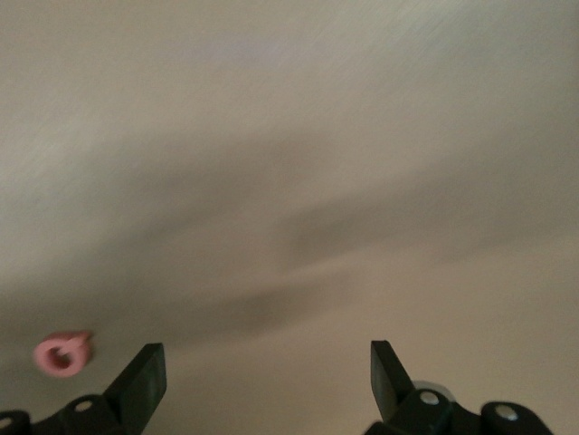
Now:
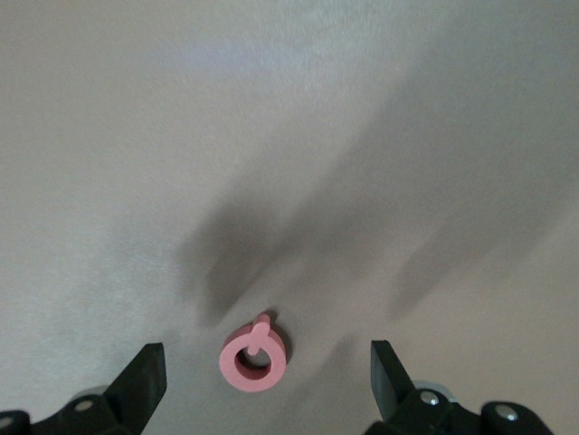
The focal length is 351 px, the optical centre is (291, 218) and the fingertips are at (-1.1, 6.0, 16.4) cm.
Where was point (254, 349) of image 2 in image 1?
[65, 351]
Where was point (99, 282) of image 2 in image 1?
out of view
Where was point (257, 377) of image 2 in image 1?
[62, 367]
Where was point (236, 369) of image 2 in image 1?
[47, 358]
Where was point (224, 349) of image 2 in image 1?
[42, 343]
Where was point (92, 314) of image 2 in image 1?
out of view
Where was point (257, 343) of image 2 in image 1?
[69, 348]
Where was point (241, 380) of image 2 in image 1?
[46, 365]
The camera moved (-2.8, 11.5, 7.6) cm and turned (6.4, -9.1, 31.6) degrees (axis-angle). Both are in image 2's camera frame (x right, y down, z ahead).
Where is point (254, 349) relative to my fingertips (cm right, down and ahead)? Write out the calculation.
Match in image 1: (65, 351)
Lens distortion: small
With the camera's turn undone = (65, 351) rotated by (-6.4, 9.1, -31.6) degrees = (233, 471)
Parallax in y = 471 − 349 = 122 px
Pixels from centre = 471 − 218 = 253 px
Depth = (focal length × move down − pixels from centre × move ahead) ÷ parallax = (351 × 11.5 − 253 × 7.6) ÷ 122 = (4036.5 − 1922.8) ÷ 122 = 2113.7 ÷ 122 = 17.3 cm
Right of the camera = (x − centre x) × depth ÷ focal length = (254 − 291) × 17.3 ÷ 351 = -1.8 cm
Down from the camera = (y − centre y) × depth ÷ focal length = (349 − 218) × 17.3 ÷ 351 = 6.5 cm
Offset = (right, down, depth) − fingertips = (-1.8, 6.5, 17.3) − (-1.1, 6.0, 16.4) = (-0.7, 0.5, 0.9) cm
Would closing now pinch that exact spot? maybe
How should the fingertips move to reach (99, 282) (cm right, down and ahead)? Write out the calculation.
Match in image 1: out of view, so can't triangulate
Depth ≈ 17.1 cm
Right of the camera = (x − centre x) × depth ÷ focal length = (99 − 291) × 17.1 ÷ 351 = -9.4 cm
Down from the camera = (y − centre y) × depth ÷ focal length = (282 − 218) × 17.1 ÷ 351 = 3.1 cm
Offset = (right, down, depth) − fingertips = (-9.4, 3.1, 17.1) − (-1.1, 6.0, 16.4) = (-8.3, -2.9, 0.7) cm
Would closing now pinch that exact spot? no
